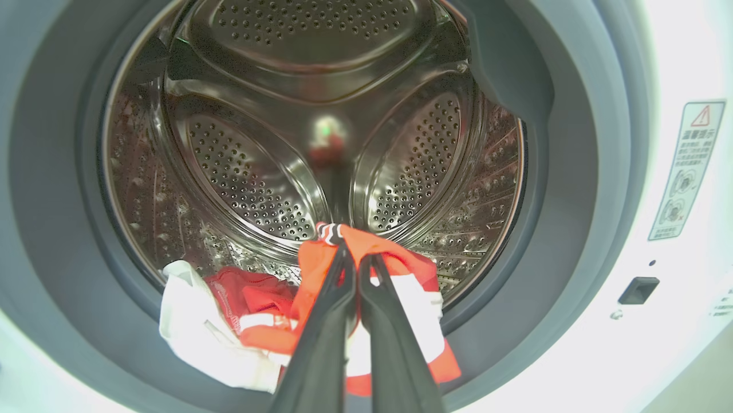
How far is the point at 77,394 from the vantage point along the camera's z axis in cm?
17.4

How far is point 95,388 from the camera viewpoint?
176 millimetres

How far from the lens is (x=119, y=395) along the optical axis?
0.183 meters

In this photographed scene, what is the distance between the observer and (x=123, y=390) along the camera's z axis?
0.603 ft

